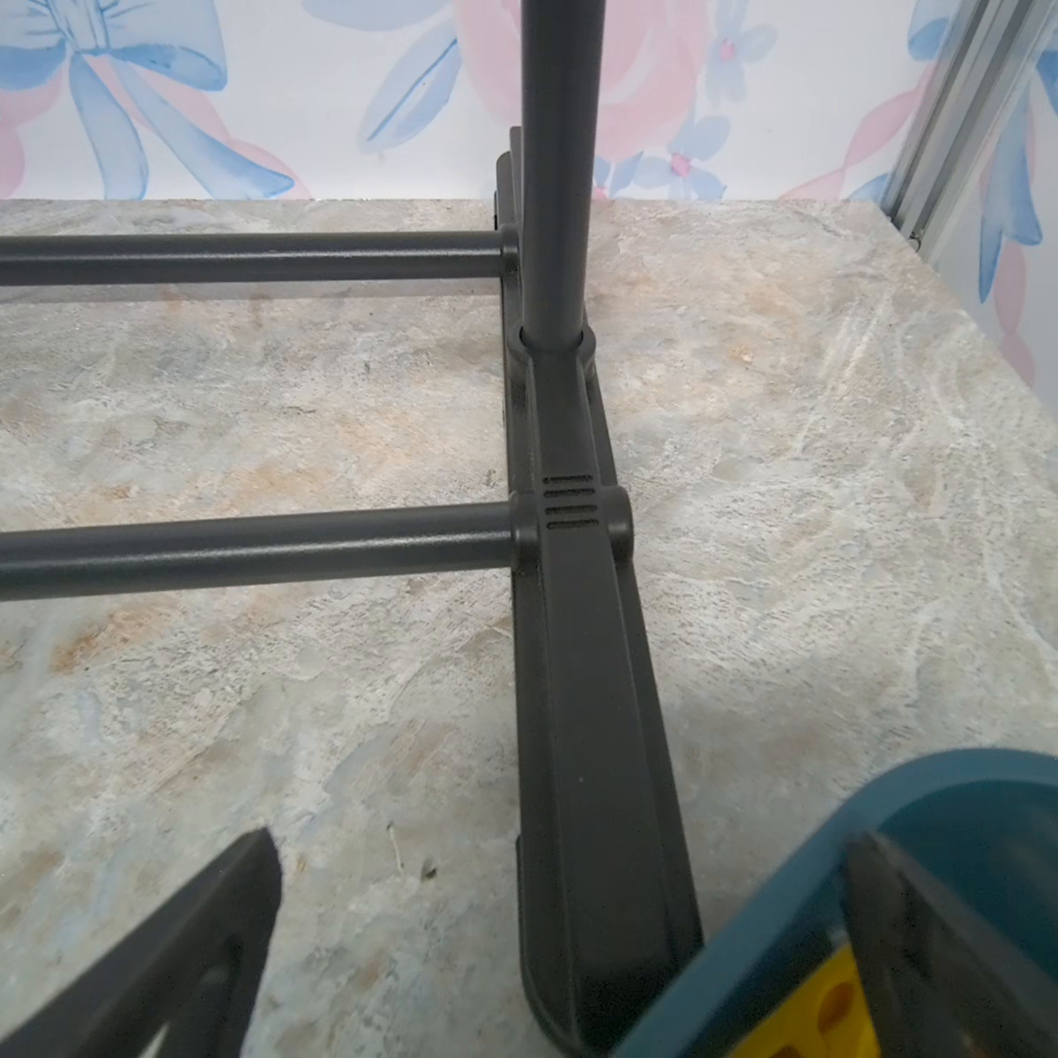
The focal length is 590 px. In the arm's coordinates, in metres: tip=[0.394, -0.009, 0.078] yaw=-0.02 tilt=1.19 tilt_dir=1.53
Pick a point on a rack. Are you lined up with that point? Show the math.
Rack: at (611, 927)
Spot straight below the gripper: (570, 898)
Offset right in the picture ≈ 0.008 m
Offset up in the picture ≈ -0.005 m
Picture right, in the arm's axes = (cos(yaw), sin(yaw)) = (cos(-0.02), sin(-0.02)) = (1.000, -0.020)
Picture up, in the arm's axes = (-sin(yaw), cos(yaw)) = (0.020, 1.000)
Move = offset right · picture right + offset up · picture up = 0.008 · (1.000, -0.020) + (-0.005) · (0.020, 1.000) = (0.008, -0.005) m
New position = tip + move = (0.394, -0.009) + (0.008, -0.005) = (0.402, -0.014) m
Distance to move = √(0.008² + (-0.005)²) = 0.009 m
Lined up (within 0.02 m)? 0.009 < 0.02, so yes
